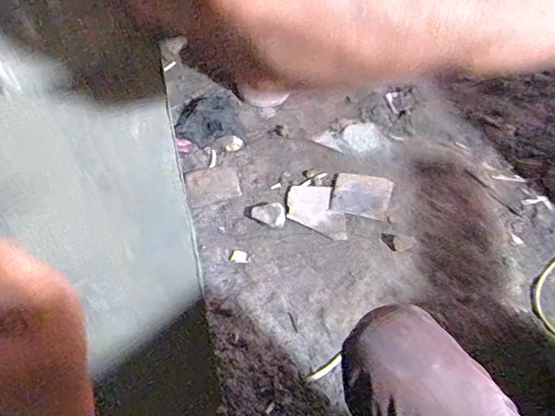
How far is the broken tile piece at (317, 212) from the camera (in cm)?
115.1
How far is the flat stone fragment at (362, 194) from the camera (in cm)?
118.3
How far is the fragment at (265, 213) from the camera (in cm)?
113.4
